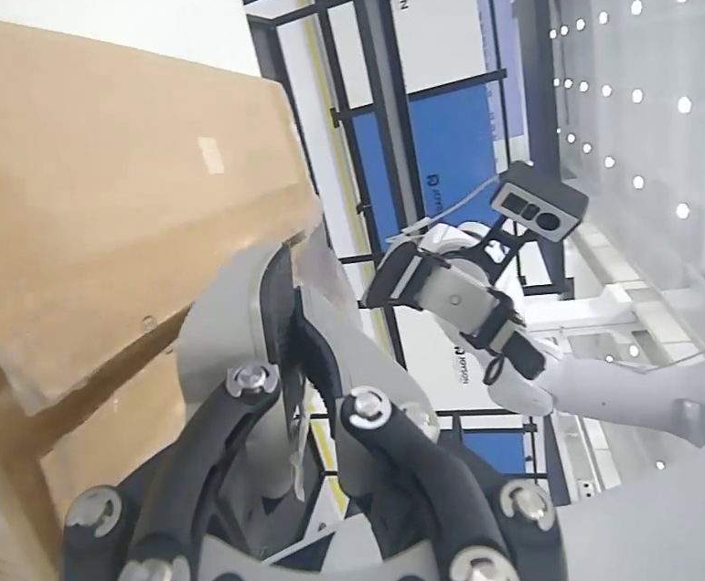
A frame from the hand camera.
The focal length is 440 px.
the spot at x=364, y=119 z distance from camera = 118.5 in
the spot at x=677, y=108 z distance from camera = 183.1 in
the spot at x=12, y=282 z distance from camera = 4.8 in
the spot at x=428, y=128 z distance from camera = 115.5 in
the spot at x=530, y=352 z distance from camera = 12.5 in
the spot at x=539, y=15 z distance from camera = 32.7 in
